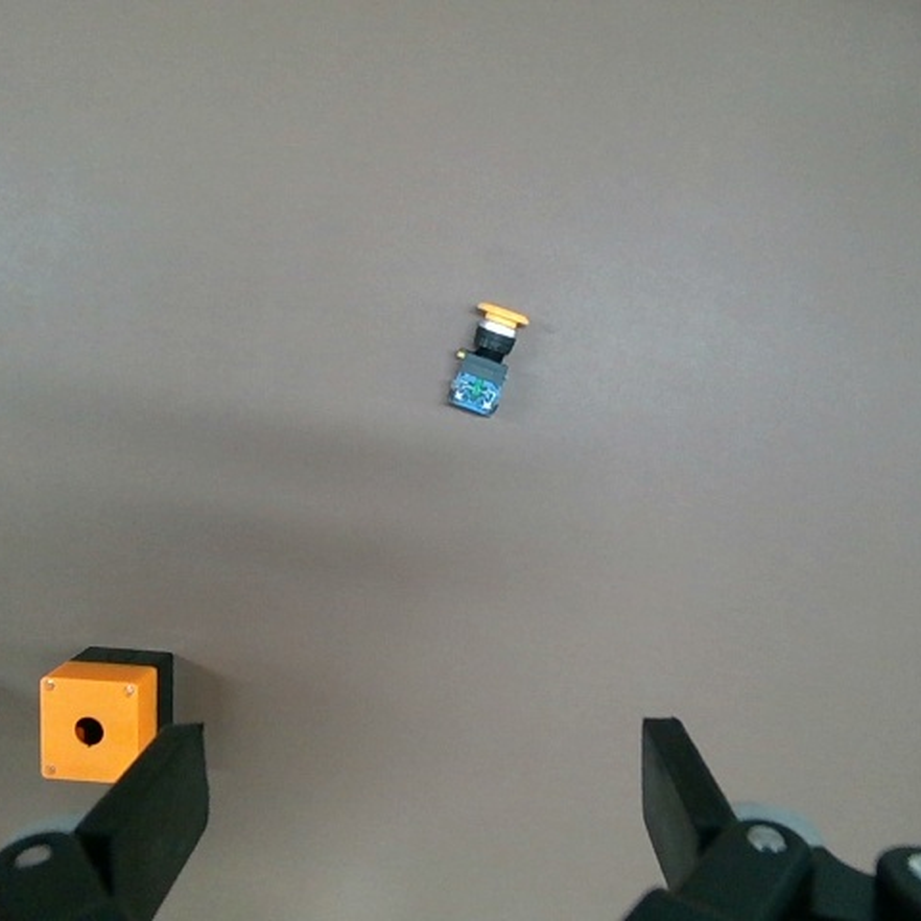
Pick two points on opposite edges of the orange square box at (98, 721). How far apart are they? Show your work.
Real size ≈ 8.5 cm
Edges: (94, 781), (103, 660)
Apparent size = √((103 − 94)² + (781 − 660)²) = 121 px
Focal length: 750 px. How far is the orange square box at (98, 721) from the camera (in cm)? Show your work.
Distance from the camera = focal length × real size ÷ apparent size = 750 × 8.5 ÷ 121 = 52.7 cm
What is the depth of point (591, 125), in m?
0.531
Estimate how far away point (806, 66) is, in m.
0.522
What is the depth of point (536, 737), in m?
0.586
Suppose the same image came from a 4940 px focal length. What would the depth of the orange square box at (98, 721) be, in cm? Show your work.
Distance from the camera = focal length × real size ÷ apparent size = 4940 × 8.5 ÷ 121 = 347.0 cm
